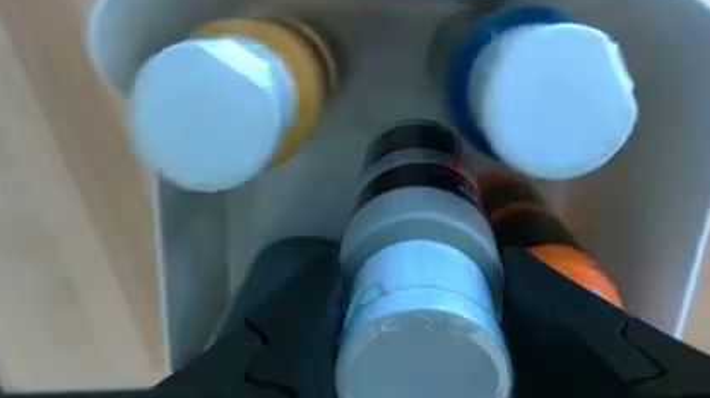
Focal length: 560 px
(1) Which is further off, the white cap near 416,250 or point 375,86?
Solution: Point 375,86
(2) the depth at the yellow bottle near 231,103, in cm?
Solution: 9.8 cm
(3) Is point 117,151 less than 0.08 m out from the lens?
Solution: Nope
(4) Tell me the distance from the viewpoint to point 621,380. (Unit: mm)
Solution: 60 mm
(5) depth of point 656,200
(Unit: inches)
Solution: 5.4 in
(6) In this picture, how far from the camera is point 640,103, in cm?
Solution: 14.4 cm
